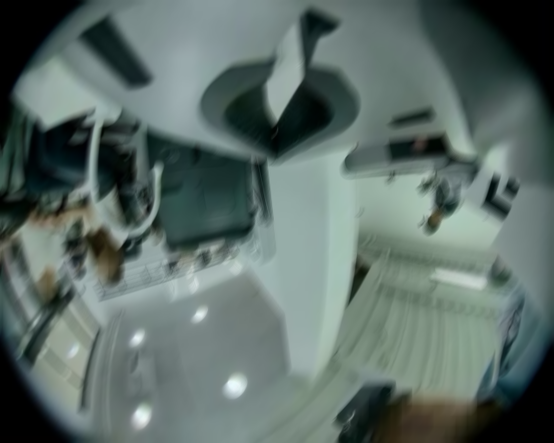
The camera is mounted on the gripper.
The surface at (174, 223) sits 46.0 centimetres from the camera.
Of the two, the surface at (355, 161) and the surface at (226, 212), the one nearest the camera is the surface at (355, 161).
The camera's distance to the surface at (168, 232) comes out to 45.1 centimetres.
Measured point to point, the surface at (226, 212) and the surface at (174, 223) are 22.6 centimetres apart.
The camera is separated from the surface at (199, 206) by 49.9 centimetres.
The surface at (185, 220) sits 47.8 centimetres from the camera.
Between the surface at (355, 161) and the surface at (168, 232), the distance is 63.3 centimetres.
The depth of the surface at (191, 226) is 49.1 centimetres.
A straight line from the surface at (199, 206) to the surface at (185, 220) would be 7.9 centimetres long.
